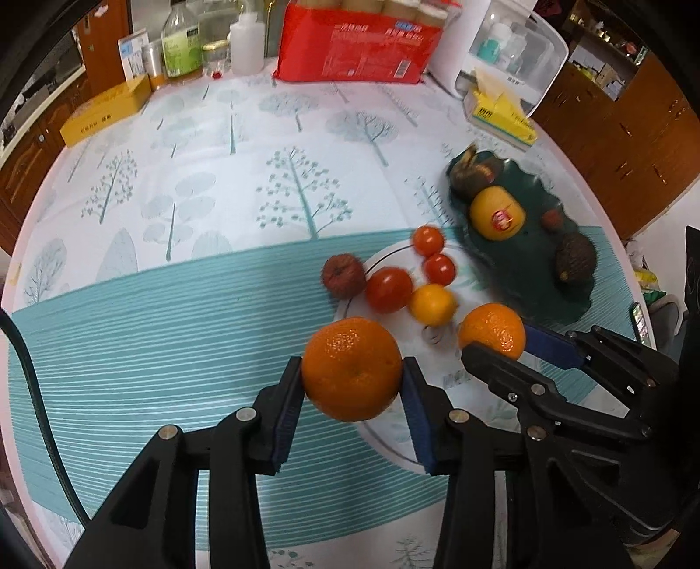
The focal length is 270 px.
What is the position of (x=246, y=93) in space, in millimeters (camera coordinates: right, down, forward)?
(-155, -308, 302)

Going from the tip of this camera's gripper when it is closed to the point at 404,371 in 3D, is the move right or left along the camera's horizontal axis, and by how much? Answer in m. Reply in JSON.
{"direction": "right", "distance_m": 0.024}

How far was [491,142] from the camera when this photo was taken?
1.177 feet

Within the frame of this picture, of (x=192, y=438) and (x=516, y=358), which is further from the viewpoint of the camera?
(x=516, y=358)

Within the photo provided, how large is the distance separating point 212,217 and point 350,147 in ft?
0.56

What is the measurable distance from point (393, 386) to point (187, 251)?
0.19 m

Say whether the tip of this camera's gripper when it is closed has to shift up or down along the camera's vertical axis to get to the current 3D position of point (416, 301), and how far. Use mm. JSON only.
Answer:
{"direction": "up", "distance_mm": 31}

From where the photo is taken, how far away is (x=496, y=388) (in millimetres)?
105

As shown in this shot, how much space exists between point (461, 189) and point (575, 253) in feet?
0.51

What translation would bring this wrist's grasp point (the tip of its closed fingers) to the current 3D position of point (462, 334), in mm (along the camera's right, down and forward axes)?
(64, -14, 10)

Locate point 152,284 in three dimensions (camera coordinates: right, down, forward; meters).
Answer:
(-0.159, -0.010, 0.176)

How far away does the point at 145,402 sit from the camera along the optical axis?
143 mm

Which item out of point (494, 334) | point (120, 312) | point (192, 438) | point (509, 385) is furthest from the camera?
point (120, 312)

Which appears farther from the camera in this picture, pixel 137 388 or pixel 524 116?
pixel 524 116

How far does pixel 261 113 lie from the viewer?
0.922 feet

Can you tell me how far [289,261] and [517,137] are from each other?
0.47m

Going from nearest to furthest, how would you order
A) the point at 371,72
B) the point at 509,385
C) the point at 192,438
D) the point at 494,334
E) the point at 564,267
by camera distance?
1. the point at 192,438
2. the point at 509,385
3. the point at 494,334
4. the point at 564,267
5. the point at 371,72

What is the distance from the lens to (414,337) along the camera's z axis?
19.9 centimetres

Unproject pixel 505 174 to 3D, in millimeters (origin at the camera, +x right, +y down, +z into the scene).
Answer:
(215, -168, 296)

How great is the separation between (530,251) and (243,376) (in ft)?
1.03

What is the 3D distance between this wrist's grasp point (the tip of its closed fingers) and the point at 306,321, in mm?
68

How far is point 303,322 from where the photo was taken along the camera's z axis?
0.19 meters

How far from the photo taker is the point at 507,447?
63 mm

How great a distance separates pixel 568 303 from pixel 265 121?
1.385 ft

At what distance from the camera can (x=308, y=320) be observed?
190mm

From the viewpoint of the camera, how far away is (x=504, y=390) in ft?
0.33
